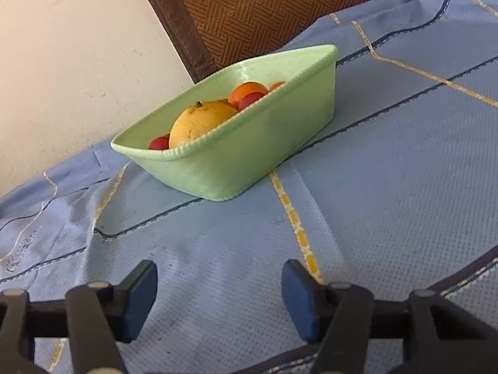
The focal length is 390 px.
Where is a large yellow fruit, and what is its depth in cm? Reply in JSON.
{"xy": [201, 117], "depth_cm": 26.9}
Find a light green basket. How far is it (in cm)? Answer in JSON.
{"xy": [225, 161], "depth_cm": 24.8}
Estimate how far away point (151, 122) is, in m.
0.39
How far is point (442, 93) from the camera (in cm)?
25.1
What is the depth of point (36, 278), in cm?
30.4
